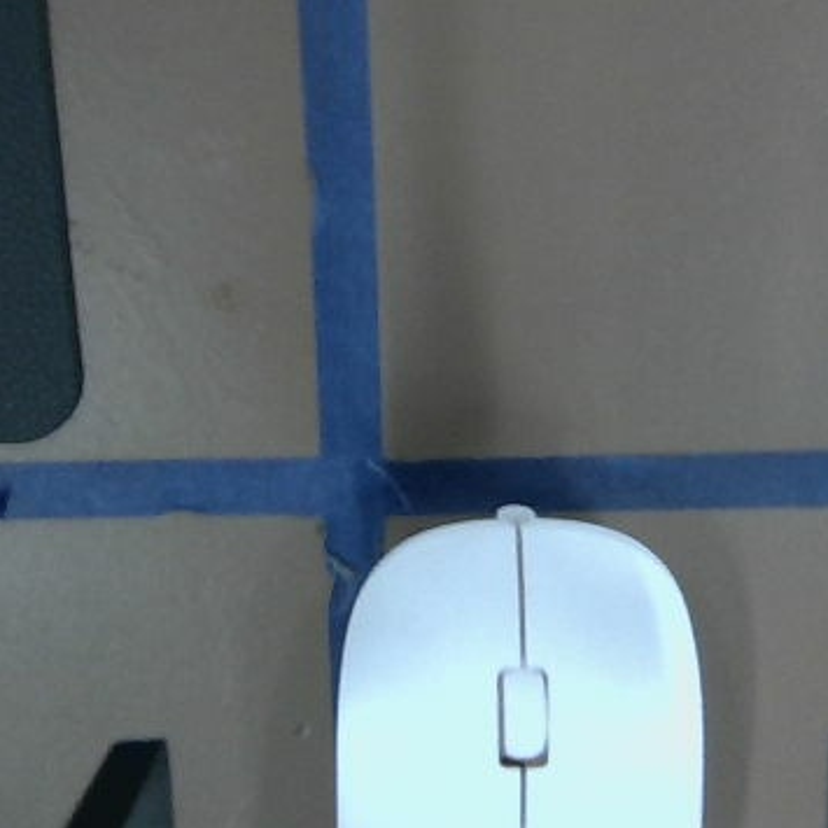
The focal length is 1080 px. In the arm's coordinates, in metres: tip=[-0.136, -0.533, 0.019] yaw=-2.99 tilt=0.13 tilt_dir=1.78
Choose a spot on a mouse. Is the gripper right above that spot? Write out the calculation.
Mouse: pixel (518, 693)
Going straight down, the gripper lands at: (490, 739)
Error right in the image ≈ 0.005 m
Error up in the image ≈ 0.007 m
Image right, in the arm's axes = (cos(yaw), sin(yaw)) = (cos(-2.99), sin(-2.99)) = (-0.989, -0.151)
Image up, in the arm's axes = (-sin(yaw), cos(yaw)) = (0.151, -0.989)
Move = error right × image right + error up × image up = 0.005 × (-0.989, -0.151) + 0.007 × (0.151, -0.989) = (-0.004, -0.008) m
New position = tip + move = (-0.136, -0.533) + (-0.004, -0.008) = (-0.140, -0.541) m
Length of the move = √((-0.004)² + (-0.008)²) = 0.009 m
Lined up (within 0.02 m)? 0.009 < 0.02, so yes
